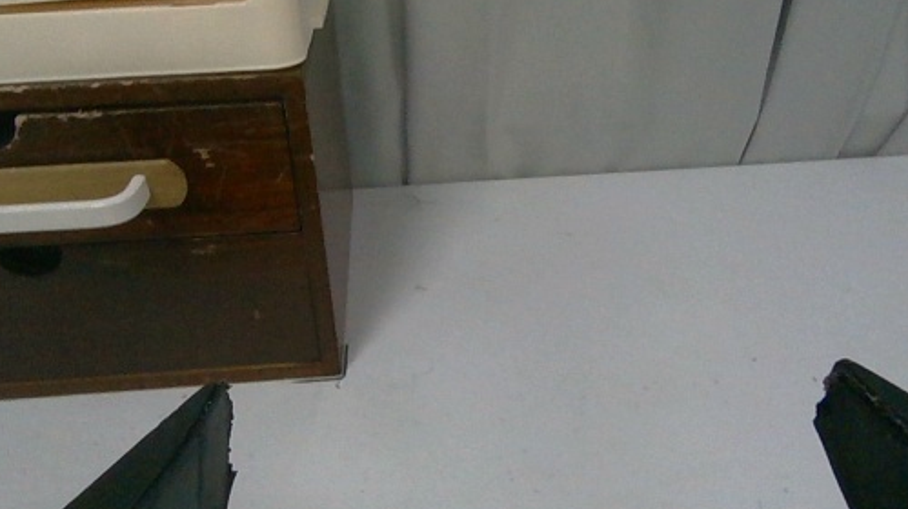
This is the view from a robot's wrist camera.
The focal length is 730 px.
Tell me whether the jaws would still fall short of the drawer at pixel (228, 151) once pushed 20 centimetres along their axis.

Yes

The drawer at pixel (228, 151) sits on which side of the fingers, left or right?

Left

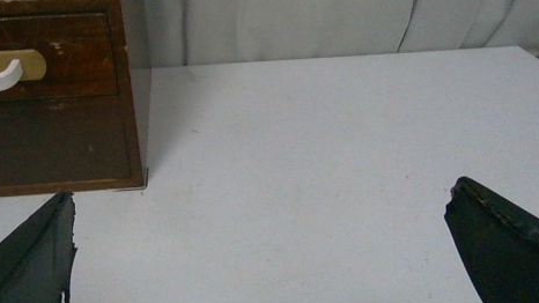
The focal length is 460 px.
Tell me whether the jaws would still fall short of the drawer at pixel (74, 44) once pushed 46 centimetres along their axis.

No

The drawer at pixel (74, 44) sits on which side of the fingers, left or right?

Left

